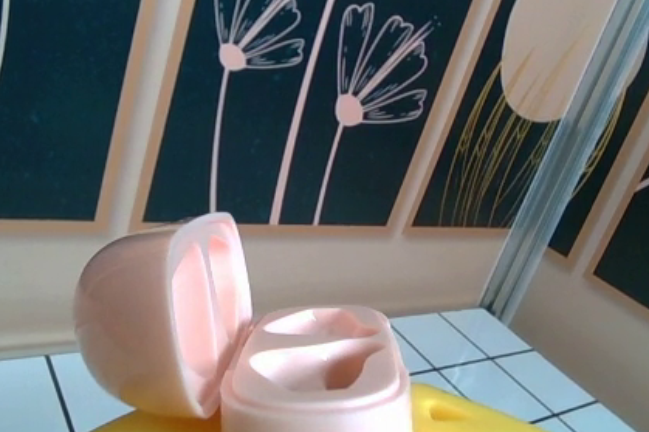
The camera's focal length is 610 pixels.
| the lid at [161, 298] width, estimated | 21 mm |
